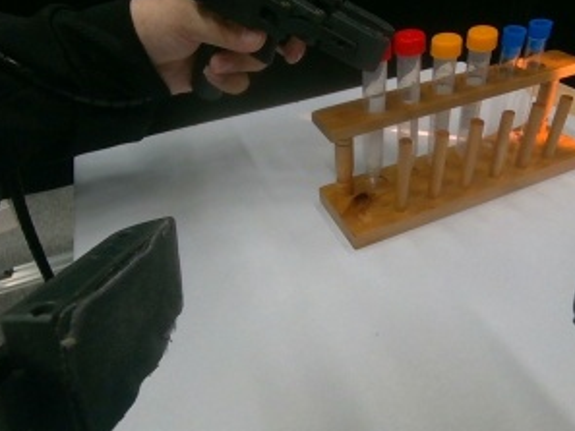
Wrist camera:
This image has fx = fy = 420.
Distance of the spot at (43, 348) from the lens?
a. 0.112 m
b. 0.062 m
b. 0.062 m
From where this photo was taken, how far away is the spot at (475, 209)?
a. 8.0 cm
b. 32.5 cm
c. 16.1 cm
b. 32.5 cm
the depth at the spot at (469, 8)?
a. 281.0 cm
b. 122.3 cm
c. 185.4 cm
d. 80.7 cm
b. 122.3 cm
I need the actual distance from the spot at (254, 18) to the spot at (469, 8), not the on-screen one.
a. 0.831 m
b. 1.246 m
b. 1.246 m
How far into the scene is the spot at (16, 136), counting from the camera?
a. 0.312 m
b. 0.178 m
a. 0.312 m
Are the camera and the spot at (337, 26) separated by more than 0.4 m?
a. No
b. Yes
a. No
